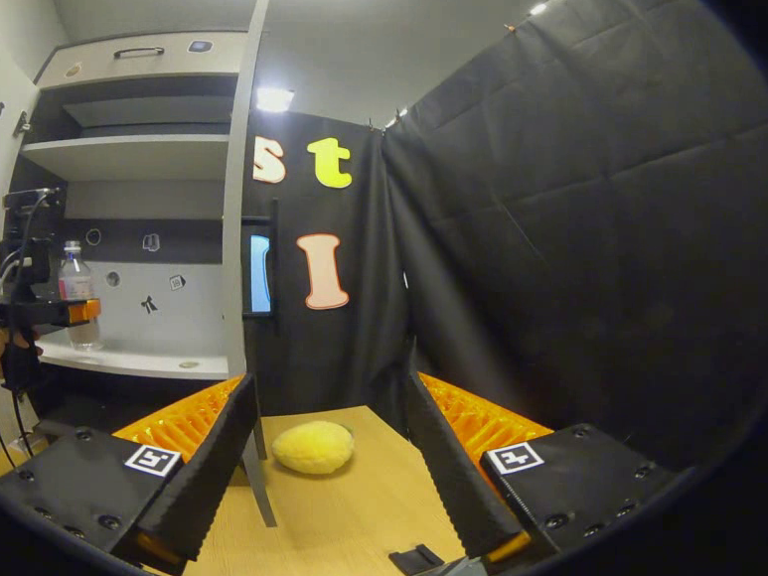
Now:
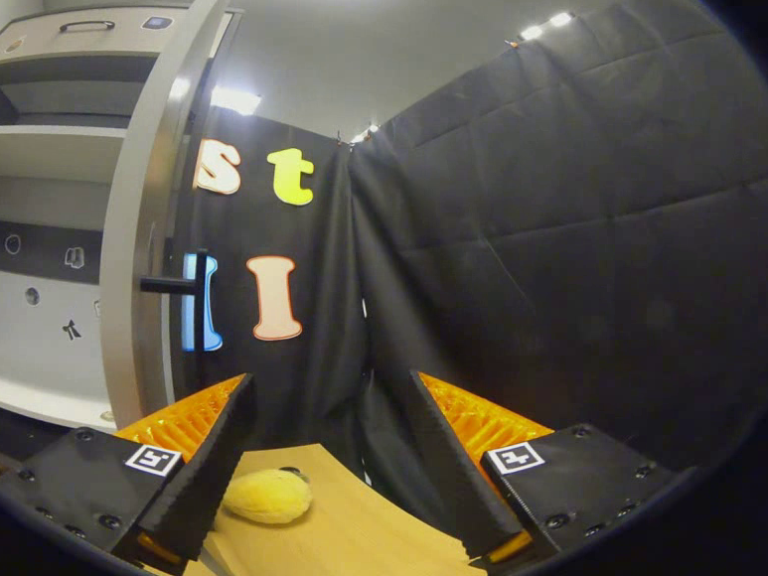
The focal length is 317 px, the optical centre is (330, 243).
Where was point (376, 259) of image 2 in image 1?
[412, 232]
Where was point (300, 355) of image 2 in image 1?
[348, 322]
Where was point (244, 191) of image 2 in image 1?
[289, 178]
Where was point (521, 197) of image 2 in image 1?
[529, 165]
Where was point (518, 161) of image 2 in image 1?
[523, 133]
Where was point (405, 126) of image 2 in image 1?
[428, 110]
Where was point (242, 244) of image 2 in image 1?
[292, 225]
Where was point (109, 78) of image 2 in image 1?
[163, 95]
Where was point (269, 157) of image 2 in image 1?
[309, 147]
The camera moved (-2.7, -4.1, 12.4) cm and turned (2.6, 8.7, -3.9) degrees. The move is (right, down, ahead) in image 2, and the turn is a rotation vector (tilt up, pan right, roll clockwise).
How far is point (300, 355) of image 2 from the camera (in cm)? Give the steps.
Match in image 1: (348, 322)
Lens distortion: too large to triangulate
Estimated depth ≈ 96.3 cm
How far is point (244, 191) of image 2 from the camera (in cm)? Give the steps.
Match in image 1: (289, 178)
Lens distortion: too large to triangulate
Estimated depth ≈ 98.8 cm
